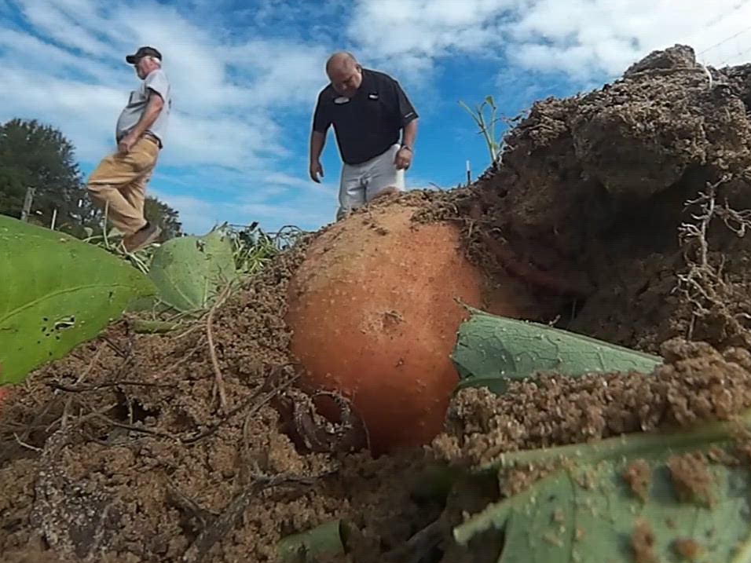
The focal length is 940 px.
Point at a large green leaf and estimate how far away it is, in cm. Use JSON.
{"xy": [534, 352], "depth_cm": 27.2}
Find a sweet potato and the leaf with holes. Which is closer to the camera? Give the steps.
Sweet potato: pixel (382, 319), depth ≈ 38.8 cm
Leaf with holes: pixel (686, 528), depth ≈ 18.6 cm
Compare the depths: 18.6 < 38.8
Closer to the camera: leaf with holes
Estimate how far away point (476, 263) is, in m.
0.409
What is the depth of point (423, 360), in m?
0.380
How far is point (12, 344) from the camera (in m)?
0.297
